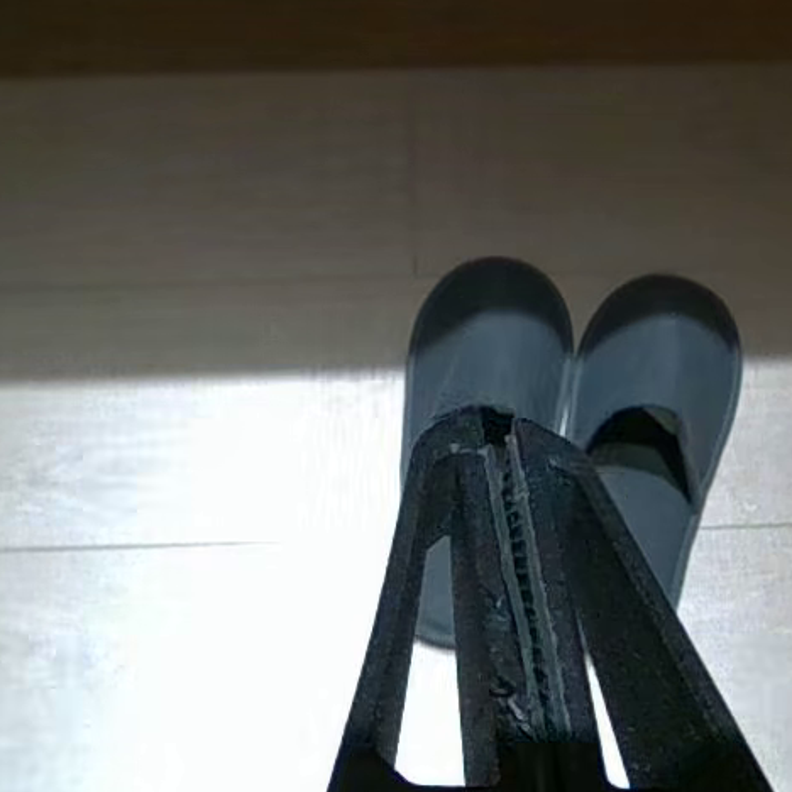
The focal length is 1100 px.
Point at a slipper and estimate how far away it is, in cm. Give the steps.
Location: (659, 364)
Endpoints: (573, 410), (720, 455)
Span in the image = sqrt((720 - 573)^2 + (455 - 410)^2) = 154 px
Actual span ≈ 10.1 cm
Depth = focal length * actual span / span in the image = 1100 * 10.1 / 154 = 72.1 cm
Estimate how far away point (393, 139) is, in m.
0.828
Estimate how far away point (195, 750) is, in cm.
66.0
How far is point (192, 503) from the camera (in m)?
0.719
